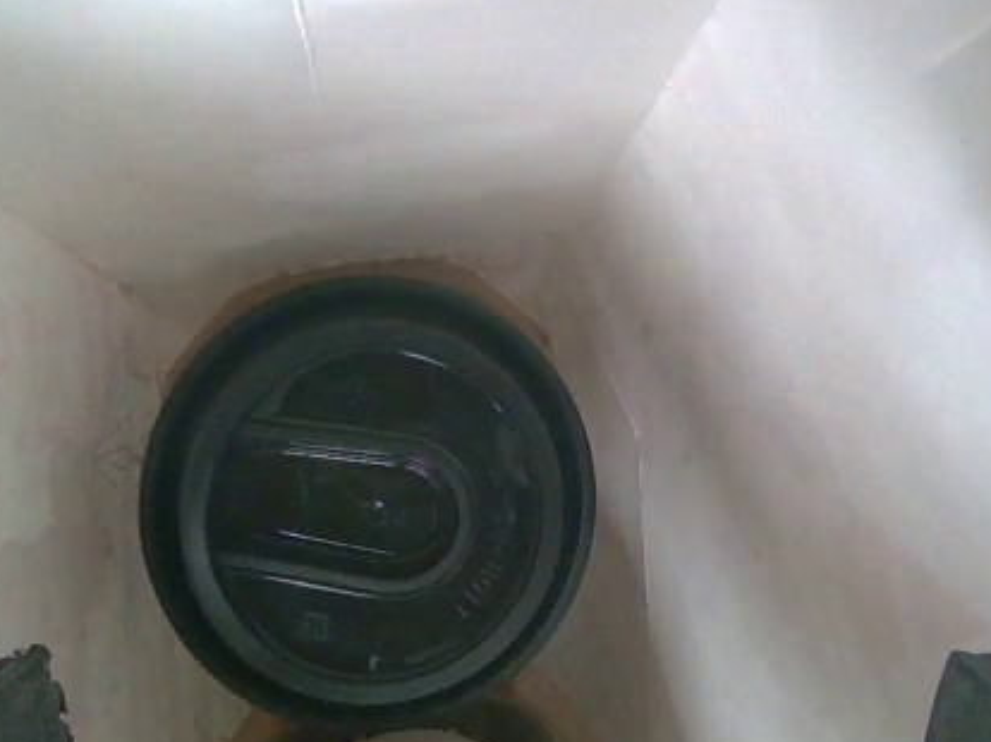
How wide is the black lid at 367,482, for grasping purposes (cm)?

8.4 centimeters.

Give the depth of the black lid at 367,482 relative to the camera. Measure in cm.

17.6 centimeters.

